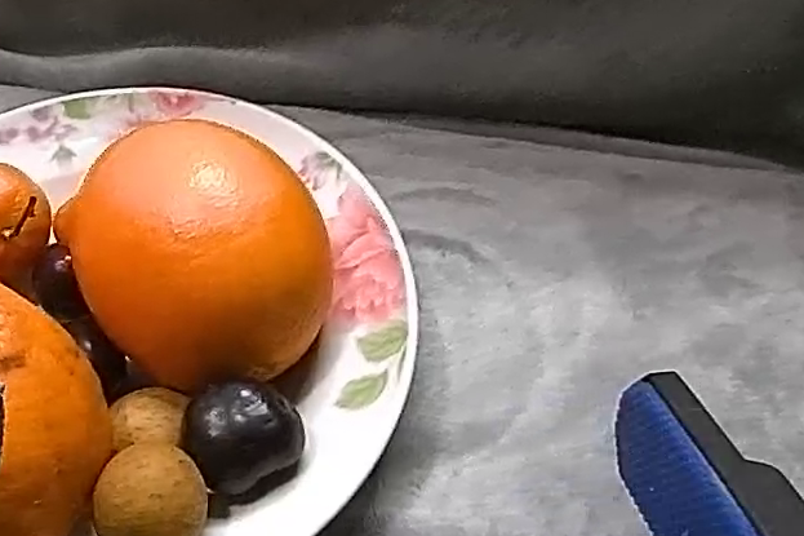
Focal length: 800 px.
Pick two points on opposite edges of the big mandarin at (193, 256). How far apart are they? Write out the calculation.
Actual size: about 6.1 cm
Opposite edges: (84, 299), (318, 208)
Size in pixels = sqrt((318 - 84)^2 + (299 - 208)^2) = 251 px
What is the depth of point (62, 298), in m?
0.219
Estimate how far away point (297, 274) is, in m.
0.180
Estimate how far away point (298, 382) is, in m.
0.197
